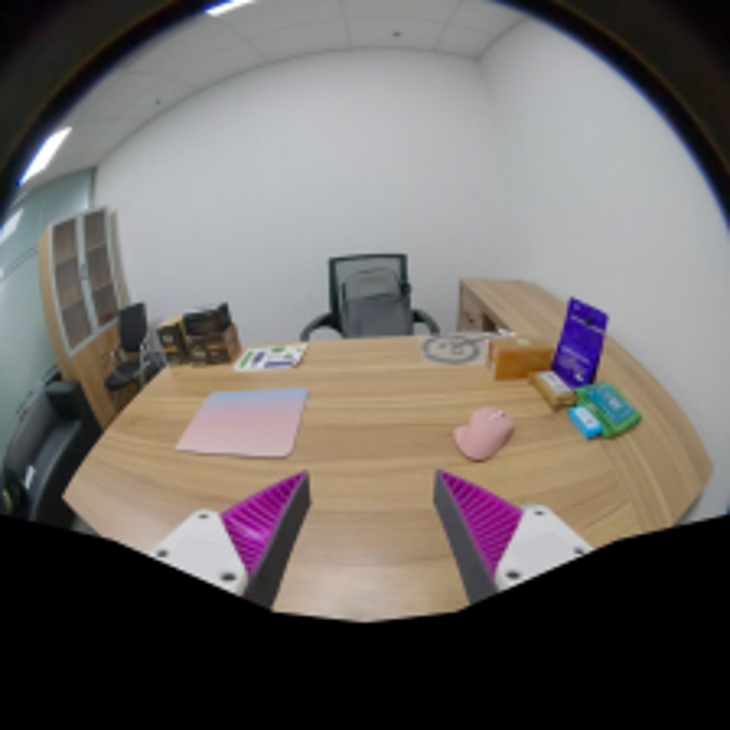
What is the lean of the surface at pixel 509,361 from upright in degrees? 3
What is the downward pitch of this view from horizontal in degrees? 29
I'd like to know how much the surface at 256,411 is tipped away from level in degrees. 2
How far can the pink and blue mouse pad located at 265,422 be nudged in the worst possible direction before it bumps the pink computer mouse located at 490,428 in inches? 11.0
